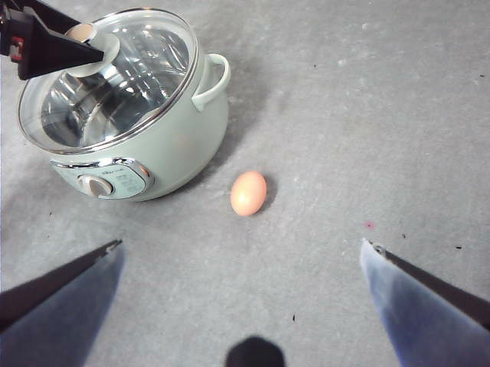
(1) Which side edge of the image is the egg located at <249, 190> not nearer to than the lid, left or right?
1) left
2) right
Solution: 1
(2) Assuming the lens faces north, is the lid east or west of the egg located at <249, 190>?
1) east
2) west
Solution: 2
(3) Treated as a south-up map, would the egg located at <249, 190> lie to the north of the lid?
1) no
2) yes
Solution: 2
